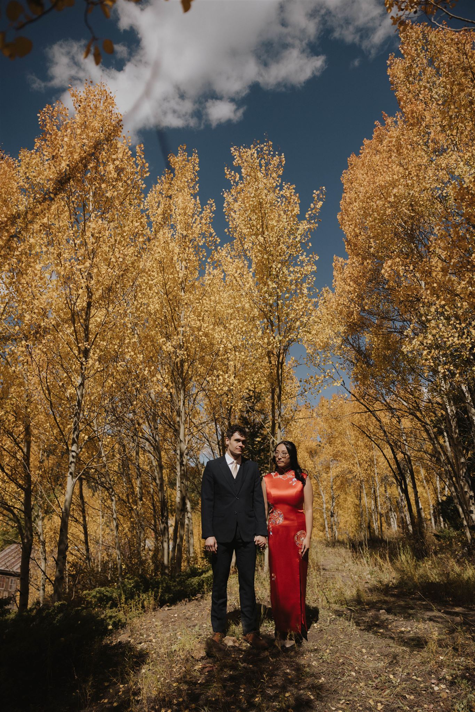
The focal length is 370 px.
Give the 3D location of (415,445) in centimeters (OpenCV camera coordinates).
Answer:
(534, 270, 1116)

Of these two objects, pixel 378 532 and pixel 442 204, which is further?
pixel 378 532

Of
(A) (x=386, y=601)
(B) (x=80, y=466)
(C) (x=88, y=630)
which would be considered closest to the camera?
(C) (x=88, y=630)

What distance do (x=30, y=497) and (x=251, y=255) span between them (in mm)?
6113

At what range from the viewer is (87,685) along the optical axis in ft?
8.51

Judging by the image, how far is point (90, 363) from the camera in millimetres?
5238

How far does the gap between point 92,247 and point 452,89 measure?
269 inches

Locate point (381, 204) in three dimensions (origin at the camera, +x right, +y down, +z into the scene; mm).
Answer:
(3193, -3359, 8266)

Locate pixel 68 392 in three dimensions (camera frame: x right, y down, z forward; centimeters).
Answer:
(-259, 56, 570)

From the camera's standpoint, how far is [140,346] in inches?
311

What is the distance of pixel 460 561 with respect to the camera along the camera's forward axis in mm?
6781

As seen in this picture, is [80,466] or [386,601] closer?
[386,601]

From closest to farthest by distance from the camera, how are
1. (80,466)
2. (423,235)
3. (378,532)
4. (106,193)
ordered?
(106,193)
(423,235)
(80,466)
(378,532)

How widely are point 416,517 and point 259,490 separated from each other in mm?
9662

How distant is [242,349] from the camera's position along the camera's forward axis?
7.77 m

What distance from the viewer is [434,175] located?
712 centimetres

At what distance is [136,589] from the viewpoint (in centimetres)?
604

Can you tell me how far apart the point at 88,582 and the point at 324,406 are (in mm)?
20736

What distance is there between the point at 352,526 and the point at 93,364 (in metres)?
31.5

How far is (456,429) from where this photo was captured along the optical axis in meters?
7.15

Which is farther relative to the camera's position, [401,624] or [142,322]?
[142,322]

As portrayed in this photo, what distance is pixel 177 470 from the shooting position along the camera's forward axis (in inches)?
300

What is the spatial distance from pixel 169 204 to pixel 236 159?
7.64 ft
